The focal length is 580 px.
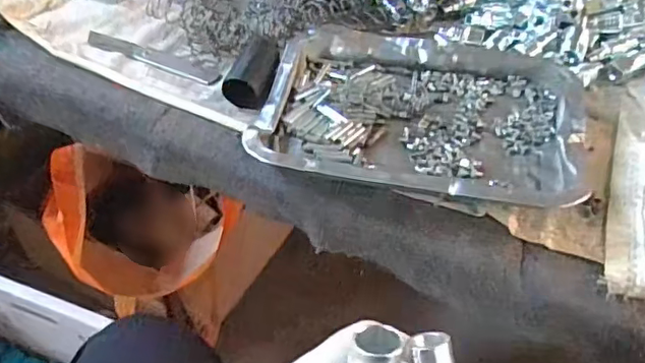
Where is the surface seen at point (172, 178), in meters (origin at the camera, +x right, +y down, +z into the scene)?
(-0.136, -0.003, 0.529)

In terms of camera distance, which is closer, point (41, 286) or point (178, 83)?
point (178, 83)

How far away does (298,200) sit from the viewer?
18.36 inches

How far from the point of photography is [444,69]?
1.743 ft

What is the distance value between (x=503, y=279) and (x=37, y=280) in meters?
0.940

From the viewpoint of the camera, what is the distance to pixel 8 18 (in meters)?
0.578

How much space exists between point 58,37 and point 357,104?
0.308 meters

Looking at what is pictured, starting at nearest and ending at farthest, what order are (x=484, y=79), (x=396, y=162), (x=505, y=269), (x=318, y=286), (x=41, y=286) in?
1. (x=505, y=269)
2. (x=396, y=162)
3. (x=484, y=79)
4. (x=318, y=286)
5. (x=41, y=286)

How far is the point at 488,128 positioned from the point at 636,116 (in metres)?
0.136

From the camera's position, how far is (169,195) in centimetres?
97.0

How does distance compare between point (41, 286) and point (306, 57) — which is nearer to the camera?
point (306, 57)

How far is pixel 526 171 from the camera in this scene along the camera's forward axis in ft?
1.470

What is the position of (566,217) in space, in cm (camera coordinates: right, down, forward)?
(18.0, 2.6, 42.9)

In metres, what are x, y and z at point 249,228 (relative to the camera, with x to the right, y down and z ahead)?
(-0.100, 0.064, 0.804)

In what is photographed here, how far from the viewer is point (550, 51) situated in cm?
54.7

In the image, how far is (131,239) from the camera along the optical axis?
96.8cm

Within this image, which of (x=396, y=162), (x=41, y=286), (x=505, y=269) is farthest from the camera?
(x=41, y=286)

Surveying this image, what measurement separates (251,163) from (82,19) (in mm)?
281

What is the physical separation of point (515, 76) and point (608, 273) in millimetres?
207

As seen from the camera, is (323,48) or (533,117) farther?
(323,48)

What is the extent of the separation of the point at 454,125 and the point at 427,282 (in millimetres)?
140

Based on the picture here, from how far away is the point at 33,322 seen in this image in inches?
31.81

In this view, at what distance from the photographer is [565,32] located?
21.65 inches
